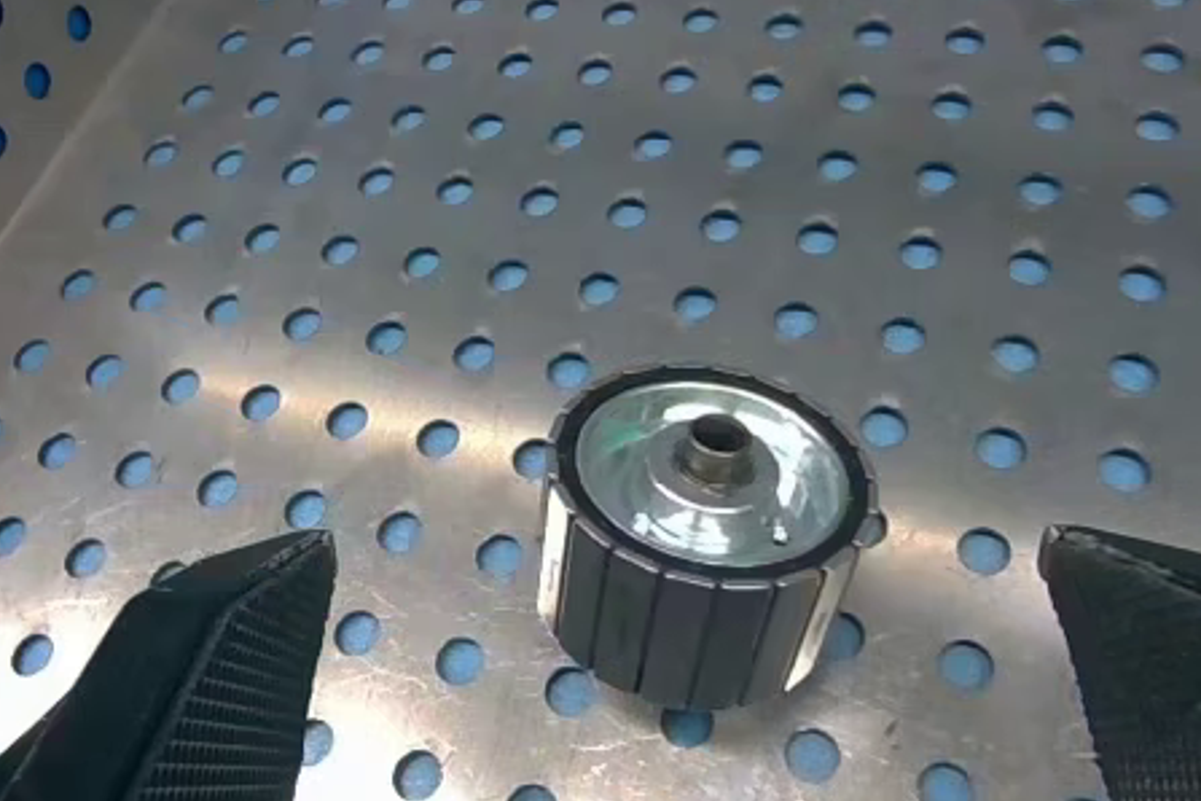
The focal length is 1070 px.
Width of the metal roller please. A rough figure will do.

4 cm or so.

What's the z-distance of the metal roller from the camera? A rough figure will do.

14 cm or so.

